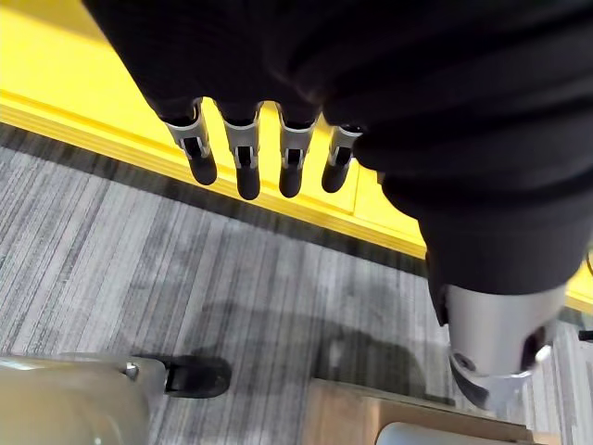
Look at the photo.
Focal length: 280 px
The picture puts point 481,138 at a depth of 5 centimetres.
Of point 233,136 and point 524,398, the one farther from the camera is point 524,398.
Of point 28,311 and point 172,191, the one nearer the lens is point 28,311.
